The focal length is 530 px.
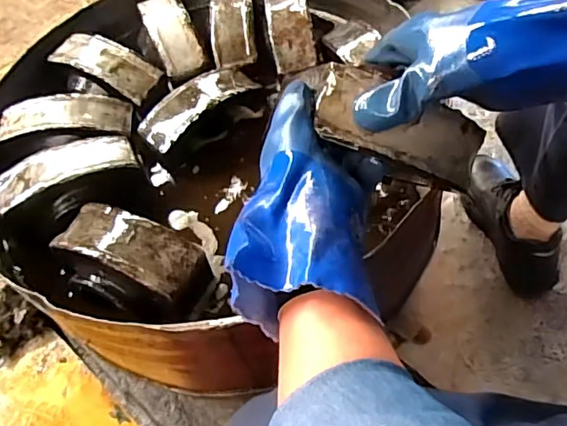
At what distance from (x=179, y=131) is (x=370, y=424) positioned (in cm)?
47.4

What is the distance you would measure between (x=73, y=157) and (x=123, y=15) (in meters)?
0.281

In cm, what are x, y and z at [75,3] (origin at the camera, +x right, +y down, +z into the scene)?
(-58.1, -58.7, 152.1)

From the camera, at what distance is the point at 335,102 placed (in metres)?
0.416

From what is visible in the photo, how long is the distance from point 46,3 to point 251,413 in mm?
1557

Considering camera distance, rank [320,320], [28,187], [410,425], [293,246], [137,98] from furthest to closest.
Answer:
[137,98], [28,187], [293,246], [320,320], [410,425]

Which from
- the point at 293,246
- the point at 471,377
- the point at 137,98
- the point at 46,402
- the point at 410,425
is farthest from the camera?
the point at 46,402

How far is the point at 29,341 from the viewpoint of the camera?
95.8 cm

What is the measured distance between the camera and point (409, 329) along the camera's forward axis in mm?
844

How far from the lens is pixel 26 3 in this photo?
5.147ft

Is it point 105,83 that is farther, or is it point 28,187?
point 105,83

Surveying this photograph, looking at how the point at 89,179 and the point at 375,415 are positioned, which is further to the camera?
the point at 89,179

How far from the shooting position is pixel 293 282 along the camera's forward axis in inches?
12.79

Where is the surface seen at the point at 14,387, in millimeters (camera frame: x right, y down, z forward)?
(-457, 297, 933)

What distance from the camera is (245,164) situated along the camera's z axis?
67.5 cm

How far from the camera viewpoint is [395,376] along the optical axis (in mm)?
285

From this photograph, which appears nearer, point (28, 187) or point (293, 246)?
point (293, 246)

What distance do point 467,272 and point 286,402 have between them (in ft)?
2.214

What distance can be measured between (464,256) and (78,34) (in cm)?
69.5

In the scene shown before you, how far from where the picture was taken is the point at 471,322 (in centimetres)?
83.7

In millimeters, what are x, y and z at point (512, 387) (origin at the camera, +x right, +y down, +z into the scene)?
(347, 264, 779)

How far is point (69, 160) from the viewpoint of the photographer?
62.8cm

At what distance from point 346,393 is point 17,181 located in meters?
0.498
